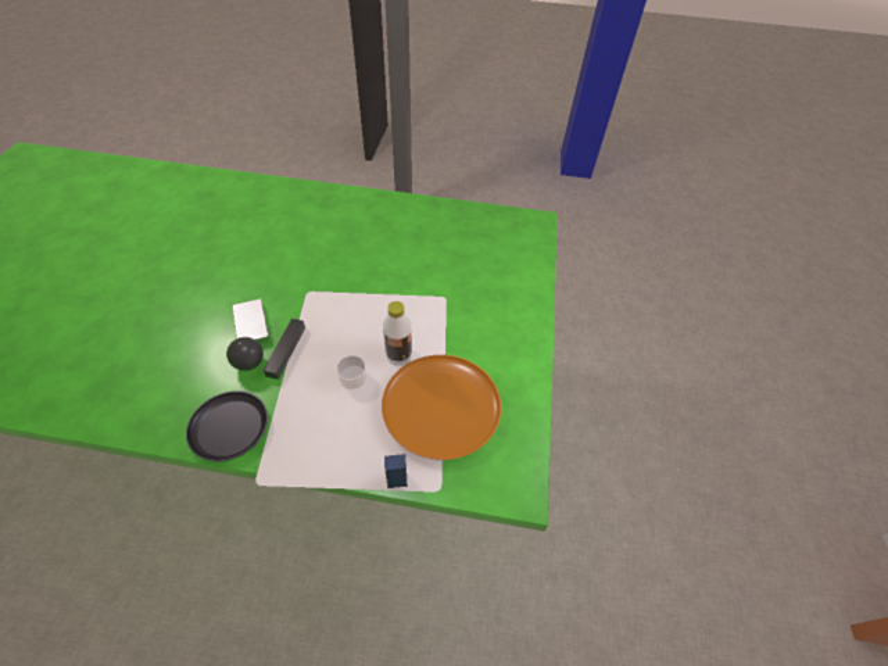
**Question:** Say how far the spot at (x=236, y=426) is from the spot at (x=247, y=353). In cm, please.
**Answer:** About 13.5 cm

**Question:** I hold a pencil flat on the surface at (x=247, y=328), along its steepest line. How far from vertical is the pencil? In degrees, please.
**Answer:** About 90 degrees

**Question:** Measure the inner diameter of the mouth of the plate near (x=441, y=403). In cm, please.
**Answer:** About 21.6 cm

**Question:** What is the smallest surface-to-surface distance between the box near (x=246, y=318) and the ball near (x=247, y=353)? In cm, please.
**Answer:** About 1.0 cm

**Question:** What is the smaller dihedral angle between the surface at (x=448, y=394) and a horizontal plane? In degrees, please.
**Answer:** About 0 degrees

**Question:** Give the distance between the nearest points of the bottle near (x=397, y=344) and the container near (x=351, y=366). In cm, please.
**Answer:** About 4.9 cm

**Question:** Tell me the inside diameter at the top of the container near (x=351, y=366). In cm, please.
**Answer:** About 5.3 cm

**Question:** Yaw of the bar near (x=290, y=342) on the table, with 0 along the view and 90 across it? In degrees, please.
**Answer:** About 10 degrees

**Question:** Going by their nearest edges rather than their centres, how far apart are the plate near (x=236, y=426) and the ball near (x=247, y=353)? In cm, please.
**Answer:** About 4.1 cm

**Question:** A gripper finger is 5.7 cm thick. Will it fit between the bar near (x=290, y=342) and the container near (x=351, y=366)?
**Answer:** Yes

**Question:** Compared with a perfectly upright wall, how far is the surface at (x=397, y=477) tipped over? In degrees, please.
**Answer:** About 0 degrees

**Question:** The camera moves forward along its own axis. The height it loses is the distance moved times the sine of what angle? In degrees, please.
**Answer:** About 52 degrees

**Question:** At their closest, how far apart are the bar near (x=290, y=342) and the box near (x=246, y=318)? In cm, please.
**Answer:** About 2.8 cm

